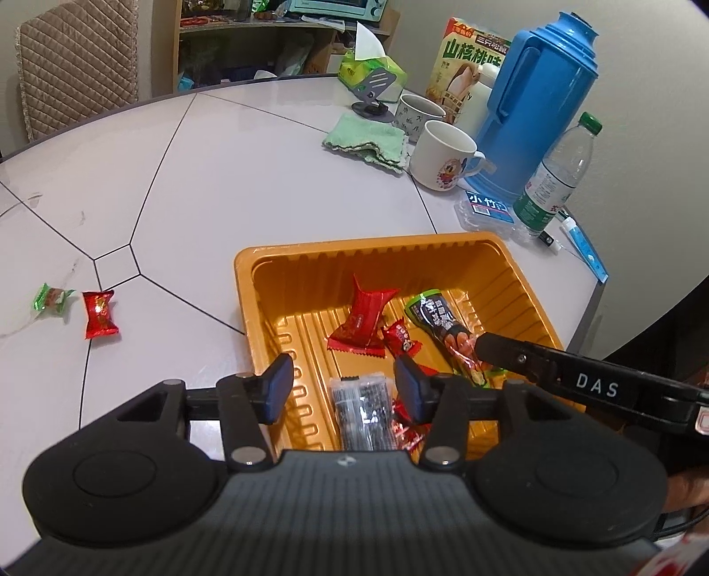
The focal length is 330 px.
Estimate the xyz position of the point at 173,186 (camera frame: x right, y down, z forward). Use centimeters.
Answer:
(-21.1, -11.4, 35.2)

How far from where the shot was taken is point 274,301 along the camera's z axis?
270mm

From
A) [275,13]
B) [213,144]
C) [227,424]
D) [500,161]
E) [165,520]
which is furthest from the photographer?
[275,13]

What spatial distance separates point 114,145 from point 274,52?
1.143 m

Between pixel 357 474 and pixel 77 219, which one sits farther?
pixel 77 219

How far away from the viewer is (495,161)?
18.42 inches

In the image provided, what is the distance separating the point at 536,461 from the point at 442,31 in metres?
1.347

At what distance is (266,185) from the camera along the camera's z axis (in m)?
0.390

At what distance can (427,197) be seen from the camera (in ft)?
1.516

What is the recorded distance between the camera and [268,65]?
1.193 m

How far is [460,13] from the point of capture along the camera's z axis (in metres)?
0.838

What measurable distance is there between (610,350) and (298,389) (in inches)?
48.53

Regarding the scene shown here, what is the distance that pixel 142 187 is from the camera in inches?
13.35

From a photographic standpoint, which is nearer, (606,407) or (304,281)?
(606,407)

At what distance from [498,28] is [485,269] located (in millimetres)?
994

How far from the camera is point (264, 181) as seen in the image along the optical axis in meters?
0.393

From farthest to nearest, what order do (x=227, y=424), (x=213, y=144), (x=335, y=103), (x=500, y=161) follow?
(x=335, y=103) > (x=500, y=161) > (x=213, y=144) > (x=227, y=424)

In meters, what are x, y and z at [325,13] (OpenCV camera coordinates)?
(-0.079, -1.005, 0.942)

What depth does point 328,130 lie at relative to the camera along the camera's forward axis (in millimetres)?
509

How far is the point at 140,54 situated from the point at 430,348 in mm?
1428

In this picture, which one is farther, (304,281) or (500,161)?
(500,161)

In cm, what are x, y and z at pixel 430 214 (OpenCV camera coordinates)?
(11.5, -9.1, 43.9)

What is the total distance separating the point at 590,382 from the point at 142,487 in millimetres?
174
